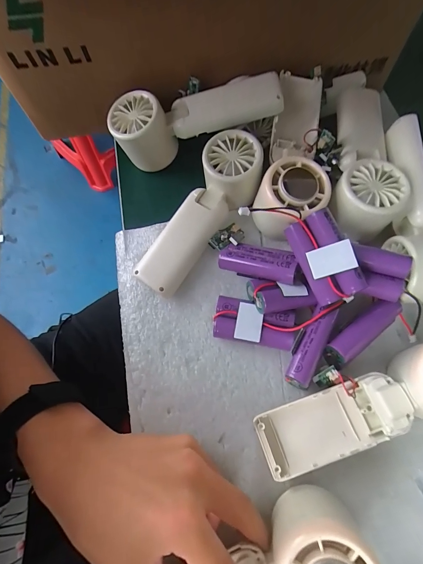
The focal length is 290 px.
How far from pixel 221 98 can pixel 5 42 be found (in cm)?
18.4

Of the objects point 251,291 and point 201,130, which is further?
point 201,130

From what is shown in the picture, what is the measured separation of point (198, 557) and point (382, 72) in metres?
0.466

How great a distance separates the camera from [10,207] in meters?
1.157

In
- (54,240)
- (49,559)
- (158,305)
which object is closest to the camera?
(158,305)

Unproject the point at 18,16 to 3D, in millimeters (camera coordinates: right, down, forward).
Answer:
(-152, -209, 226)

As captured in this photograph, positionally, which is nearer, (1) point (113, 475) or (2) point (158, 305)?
(1) point (113, 475)

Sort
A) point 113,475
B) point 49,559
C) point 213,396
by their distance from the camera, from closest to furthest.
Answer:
point 113,475 → point 213,396 → point 49,559

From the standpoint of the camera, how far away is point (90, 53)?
242mm

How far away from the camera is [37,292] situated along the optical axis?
41.40 inches

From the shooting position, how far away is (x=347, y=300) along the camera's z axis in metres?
0.215

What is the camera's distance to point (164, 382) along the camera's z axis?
0.235 meters

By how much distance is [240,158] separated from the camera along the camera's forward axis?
258 millimetres

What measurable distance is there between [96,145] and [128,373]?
977 mm

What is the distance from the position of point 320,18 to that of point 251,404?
416mm

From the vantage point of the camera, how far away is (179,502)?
0.494ft

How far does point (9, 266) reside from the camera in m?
1.090

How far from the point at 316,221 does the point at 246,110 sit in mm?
128

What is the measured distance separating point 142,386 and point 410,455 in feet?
0.701

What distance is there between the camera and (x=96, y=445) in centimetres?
18.8

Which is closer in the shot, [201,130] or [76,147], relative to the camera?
[201,130]

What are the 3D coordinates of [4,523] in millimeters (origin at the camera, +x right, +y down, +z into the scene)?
(-174, 202, 241)

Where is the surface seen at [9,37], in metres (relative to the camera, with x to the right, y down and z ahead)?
(-0.166, -0.201, 0.236)
